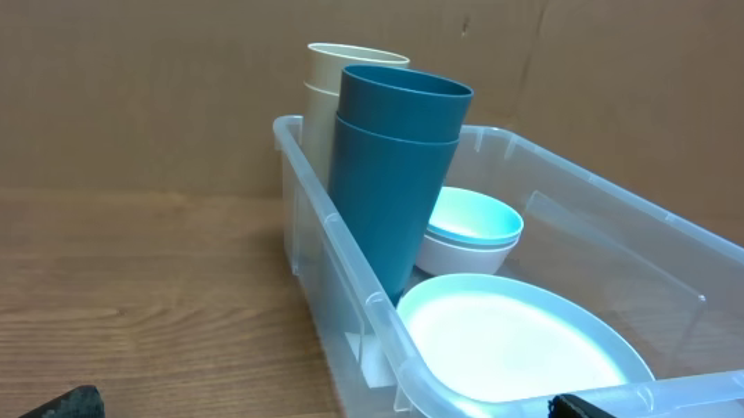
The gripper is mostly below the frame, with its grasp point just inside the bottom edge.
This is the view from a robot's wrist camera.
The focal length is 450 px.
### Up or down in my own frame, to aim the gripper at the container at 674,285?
down

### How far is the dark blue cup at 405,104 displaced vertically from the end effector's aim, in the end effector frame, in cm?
3 cm up

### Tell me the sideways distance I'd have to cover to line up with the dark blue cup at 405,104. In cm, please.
5 cm to the right

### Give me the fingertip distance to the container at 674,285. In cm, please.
about 35 cm

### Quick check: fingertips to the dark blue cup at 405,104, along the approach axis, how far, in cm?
about 21 cm

